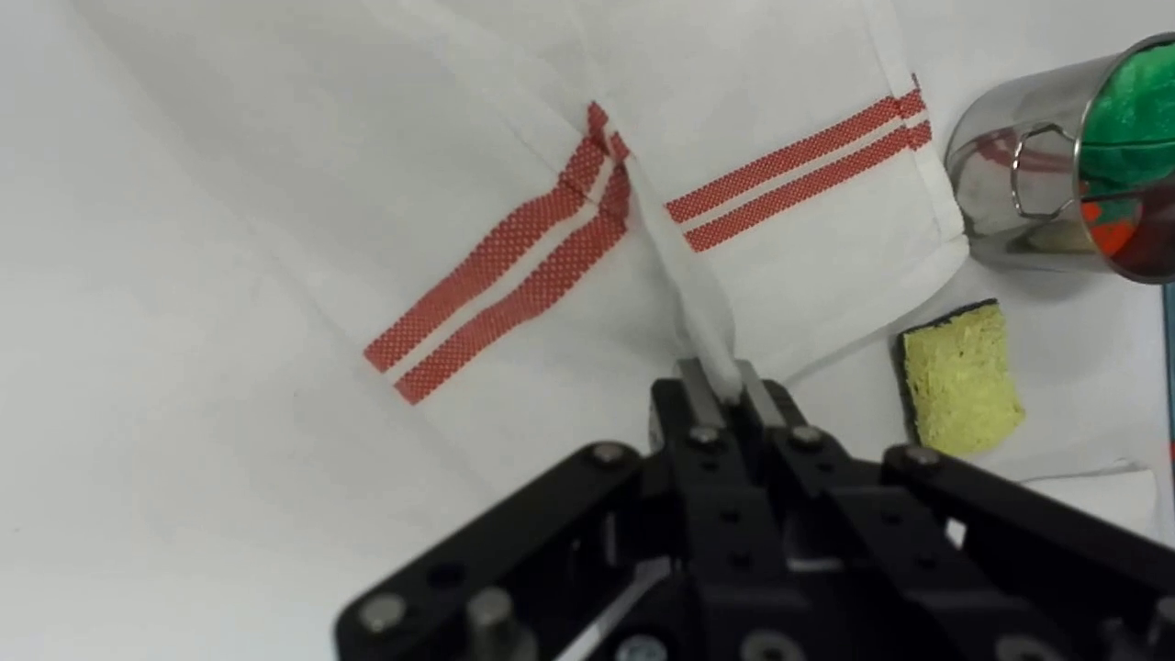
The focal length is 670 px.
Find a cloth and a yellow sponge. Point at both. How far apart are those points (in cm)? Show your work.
Cloth: at (799, 304), depth ≈ 30.3 cm
Yellow sponge: at (963, 380), depth ≈ 31.9 cm
Difference across the image ≈ 9.0 cm
Depth difference = 31.9 − 30.3 = 1.6 cm
Total distance = √(difference across the image² + depth difference²) = √(9.0² + 1.6²) = 9.1 cm
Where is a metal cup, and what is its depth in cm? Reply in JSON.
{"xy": [1006, 180], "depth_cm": 29.0}
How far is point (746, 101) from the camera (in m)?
0.284
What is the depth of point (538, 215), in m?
0.265
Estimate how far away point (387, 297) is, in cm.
25.9
